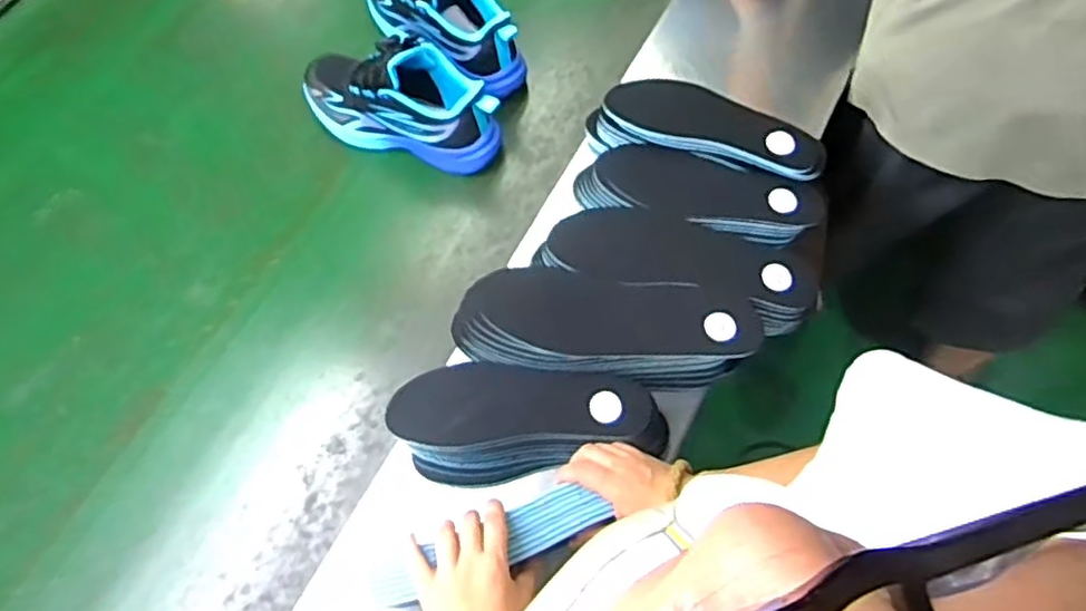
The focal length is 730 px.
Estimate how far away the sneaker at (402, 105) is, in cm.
81.8
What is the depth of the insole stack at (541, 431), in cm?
66.7
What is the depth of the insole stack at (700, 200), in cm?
76.3
